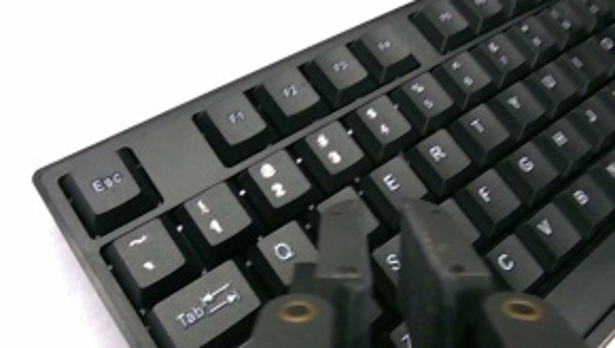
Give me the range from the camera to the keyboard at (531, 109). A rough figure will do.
The keyboard at (531, 109) sits about 15 centimeters away.
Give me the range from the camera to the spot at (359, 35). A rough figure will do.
The spot at (359, 35) sits about 16 centimeters away.
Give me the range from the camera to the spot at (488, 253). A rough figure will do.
The spot at (488, 253) sits about 13 centimeters away.
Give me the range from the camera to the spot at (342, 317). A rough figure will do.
The spot at (342, 317) sits about 7 centimeters away.
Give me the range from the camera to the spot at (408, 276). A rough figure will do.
The spot at (408, 276) sits about 9 centimeters away.
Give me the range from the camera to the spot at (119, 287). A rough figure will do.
The spot at (119, 287) sits about 11 centimeters away.
